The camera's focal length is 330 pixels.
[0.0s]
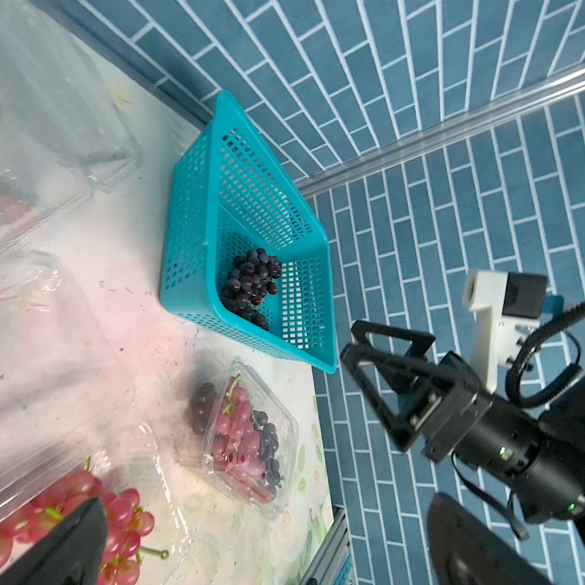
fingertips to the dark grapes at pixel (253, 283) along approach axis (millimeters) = 385
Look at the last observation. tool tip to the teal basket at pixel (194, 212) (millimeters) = 315
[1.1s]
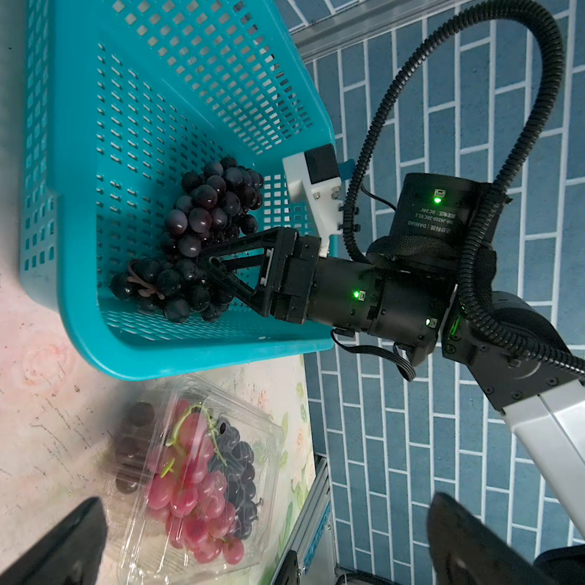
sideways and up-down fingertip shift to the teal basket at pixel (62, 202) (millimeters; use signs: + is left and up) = 70, 69
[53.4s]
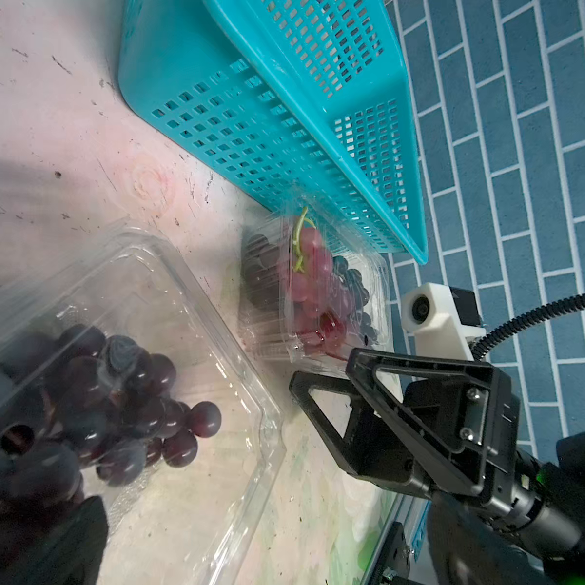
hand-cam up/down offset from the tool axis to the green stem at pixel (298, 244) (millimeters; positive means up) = 22
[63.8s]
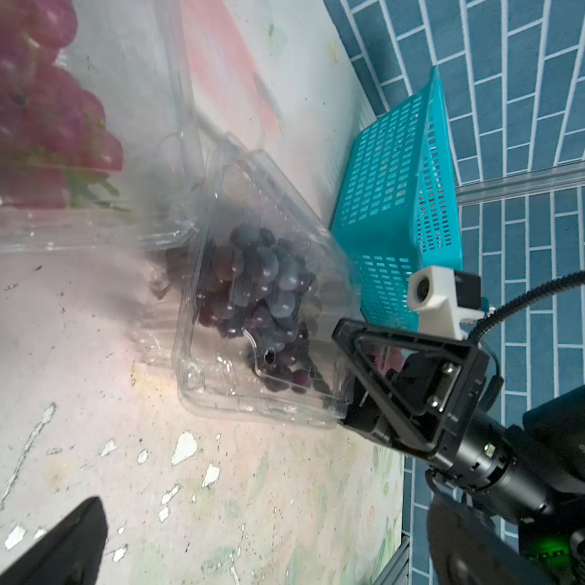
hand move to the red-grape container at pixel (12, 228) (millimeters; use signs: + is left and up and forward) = 111, 54, 81
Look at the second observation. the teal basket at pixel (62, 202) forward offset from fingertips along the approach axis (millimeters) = 54
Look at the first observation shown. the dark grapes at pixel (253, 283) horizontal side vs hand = left
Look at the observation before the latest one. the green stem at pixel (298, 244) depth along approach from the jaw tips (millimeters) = 167
